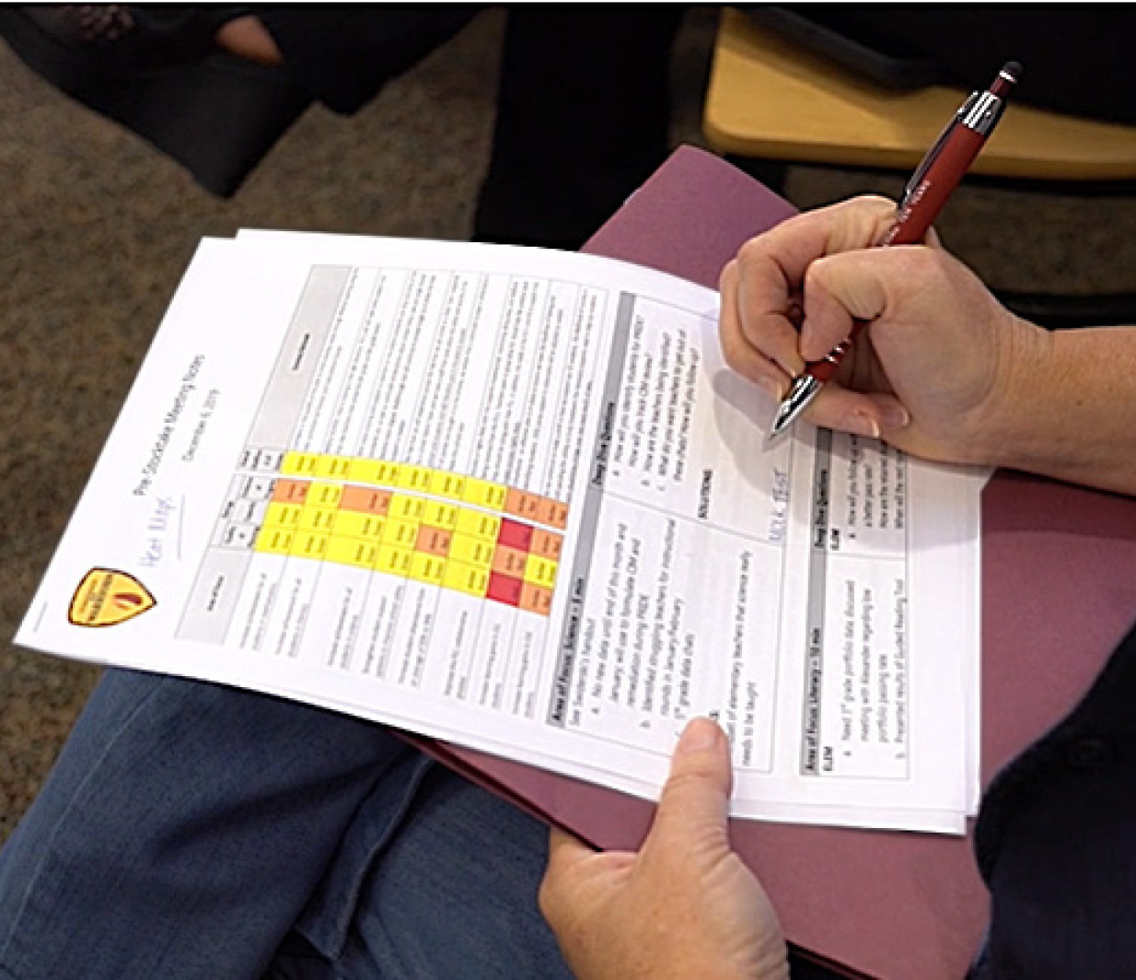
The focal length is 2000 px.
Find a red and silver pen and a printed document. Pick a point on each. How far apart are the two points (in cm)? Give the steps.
Red and silver pen: pixel (916, 215), depth ≈ 61.0 cm
Printed document: pixel (528, 532), depth ≈ 59.0 cm
Gap across the image ≈ 15.2 cm
Depth gap = 61.0 - 59.0 = 2.0 cm
Total distance = sqrt(gap across the image^2 + depth gap^2) = sqrt(15.2^2 + 2.0^2) = 15.3 cm
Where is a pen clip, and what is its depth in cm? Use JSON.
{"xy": [936, 150], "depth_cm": 60.3}
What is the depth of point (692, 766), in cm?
55.6
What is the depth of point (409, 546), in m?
0.581
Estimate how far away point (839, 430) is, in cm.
63.4
